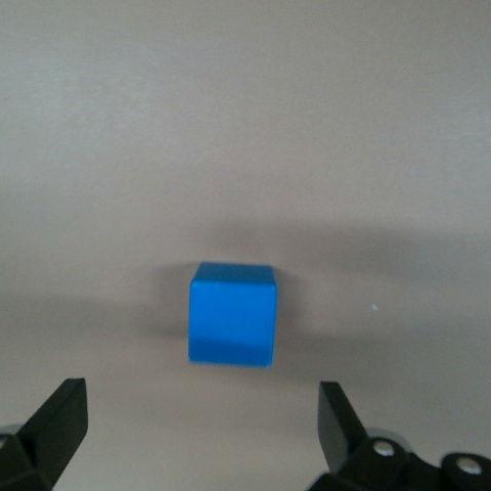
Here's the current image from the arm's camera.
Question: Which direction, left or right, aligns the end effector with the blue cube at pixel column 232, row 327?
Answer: That's right.

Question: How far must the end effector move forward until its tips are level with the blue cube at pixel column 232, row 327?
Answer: Approximately 6.1 cm.

